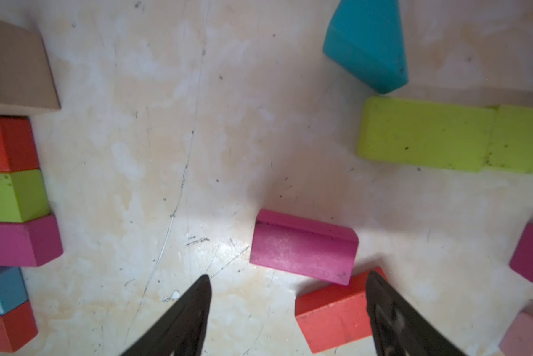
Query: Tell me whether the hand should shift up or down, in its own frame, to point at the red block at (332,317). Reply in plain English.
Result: You'd move down.
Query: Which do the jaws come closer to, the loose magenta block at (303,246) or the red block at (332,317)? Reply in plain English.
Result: closer: the loose magenta block
